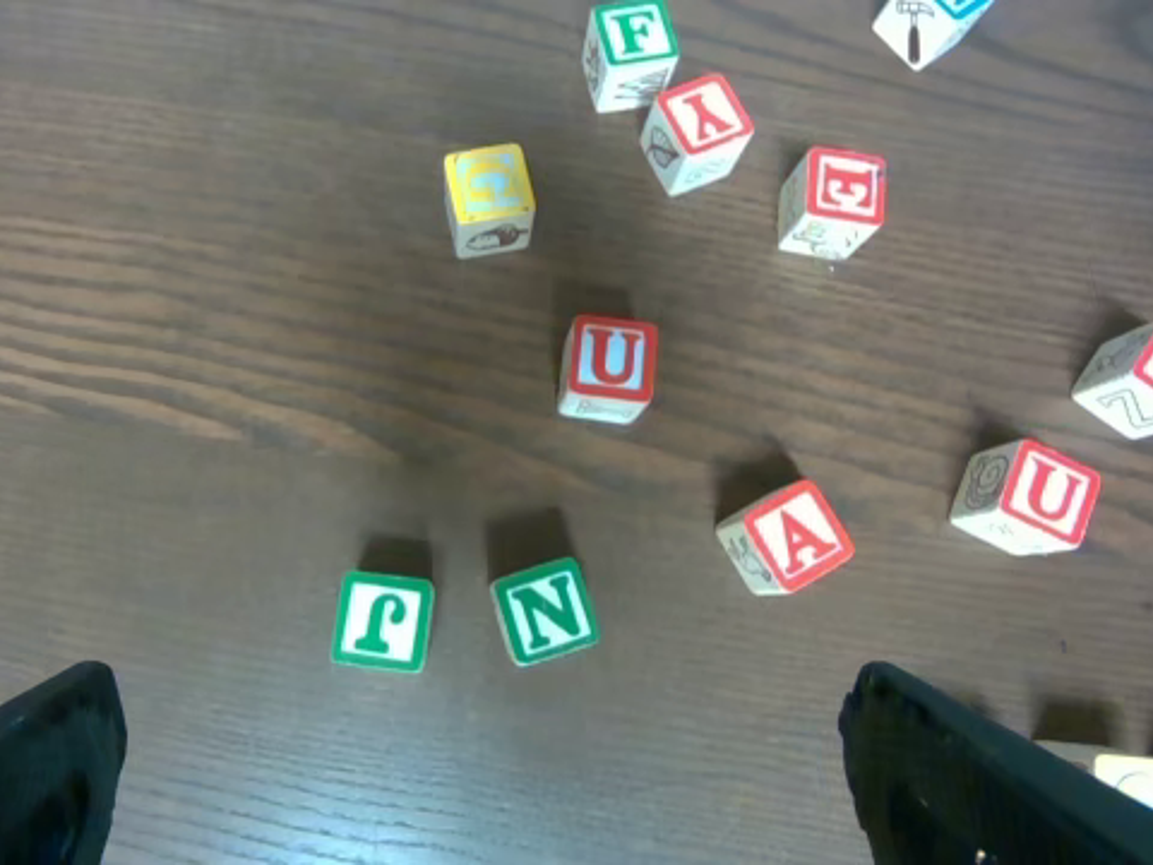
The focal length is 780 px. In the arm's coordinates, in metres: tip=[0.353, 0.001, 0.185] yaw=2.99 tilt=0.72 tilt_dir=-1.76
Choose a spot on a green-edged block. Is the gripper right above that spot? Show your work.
Green-edged block: pixel (544, 601)
Where the gripper would land: (449, 667)
Gap right in the image ≈ 0.030 m
Gap up in the image ≈ 0.022 m
Image right, in the arm's axes = (cos(yaw), sin(yaw)) = (cos(2.99), sin(2.99)) = (-0.989, 0.151)
Image up, in the arm's axes = (-sin(yaw), cos(yaw)) = (-0.151, -0.989)
Move = gap right × image right + gap up × image up = 0.030 × (-0.989, 0.151) + 0.022 × (-0.151, -0.989) = (-0.033, -0.017) m
Target = tip + move = (0.353, 0.001) + (-0.033, -0.017) = (0.320, -0.016) m
Length of the move = √((-0.033)² + (-0.017)²) = 0.037 m
Lined up (within 0.02 m)? 0.037 ≥ 0.02, so no
